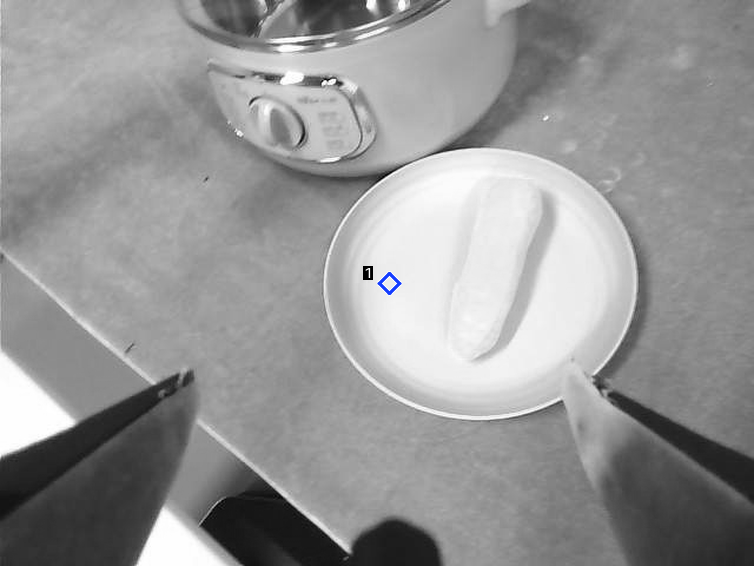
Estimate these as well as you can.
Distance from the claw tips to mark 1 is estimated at 9.5 in.
